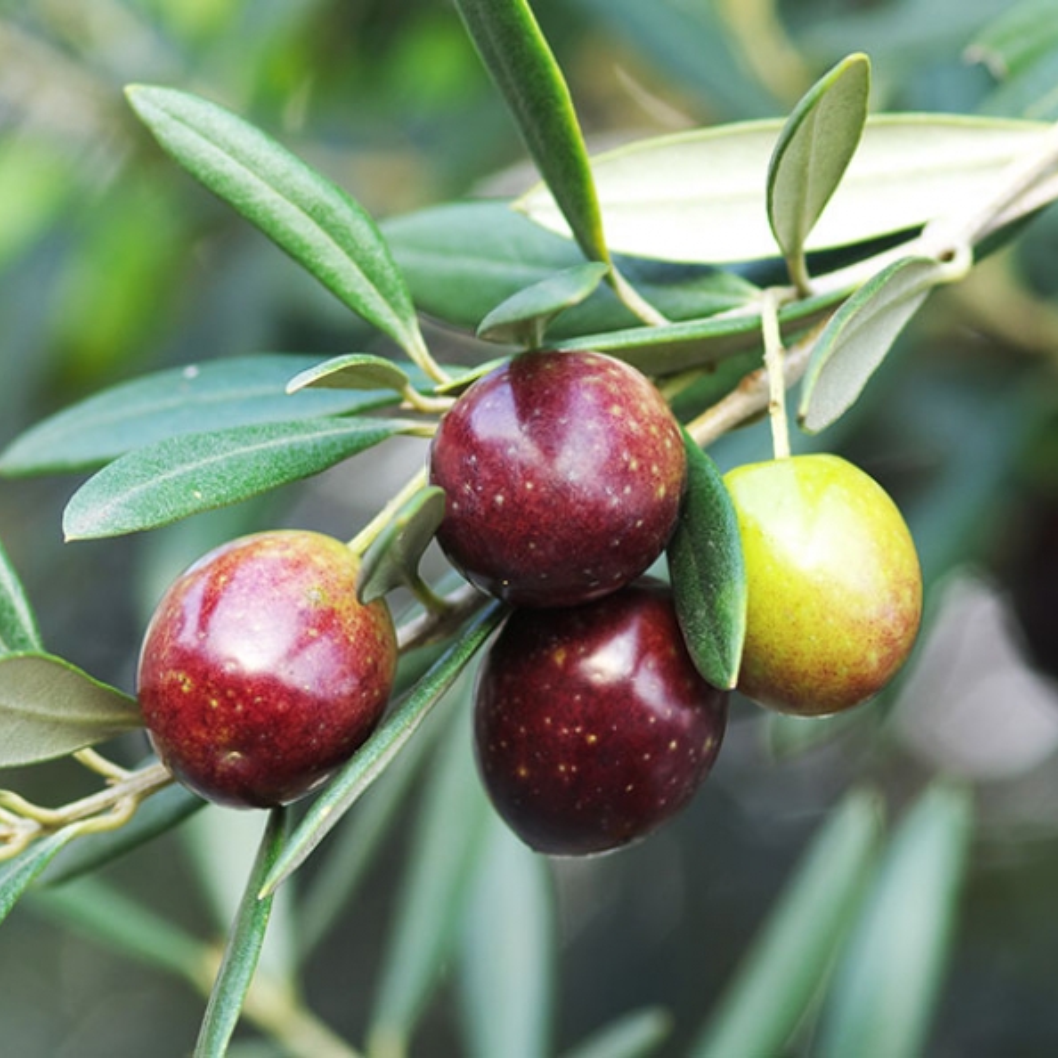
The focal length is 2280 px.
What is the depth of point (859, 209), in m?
0.170
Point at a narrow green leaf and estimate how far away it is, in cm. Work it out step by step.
Pixel: (729, 187)
Edge pixels: (522, 212), (1039, 143)
Span in pixels = √((1039 − 522)² + (212 − 143)²) = 522 px
Actual span ≈ 3.9 cm
Distance = focal length × actual span / span in pixels = 2280 × 3.9 / 522 = 17.0 cm
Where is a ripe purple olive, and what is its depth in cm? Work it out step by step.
Pixel: (264, 668)
Edge pixels: (203, 797), (328, 537)
Span in pixels = √((328 − 203)² + (797 − 537)²) = 288 px
Actual span ≈ 1.8 cm
Distance = focal length × actual span / span in pixels = 2280 × 1.8 / 288 = 14.2 cm
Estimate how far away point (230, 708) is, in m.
0.144
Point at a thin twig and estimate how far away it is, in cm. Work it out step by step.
Pixel: (775, 374)
Edge pixels: (768, 291), (781, 458)
Span in pixels = √((781 − 768)² + (458 − 291)²) = 168 px
Actual span ≈ 1.1 cm
Distance = focal length × actual span / span in pixels = 2280 × 1.1 / 168 = 14.9 cm
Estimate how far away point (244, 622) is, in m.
0.145
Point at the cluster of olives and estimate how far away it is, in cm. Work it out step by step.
Pixel: (567, 633)
Edge pixels: (141, 686), (914, 553)
Span in pixels = √((914 − 141)² + (686 − 553)²) = 784 px
Actual span ≈ 5.1 cm
Distance = focal length × actual span / span in pixels = 2280 × 5.1 / 784 = 14.8 cm
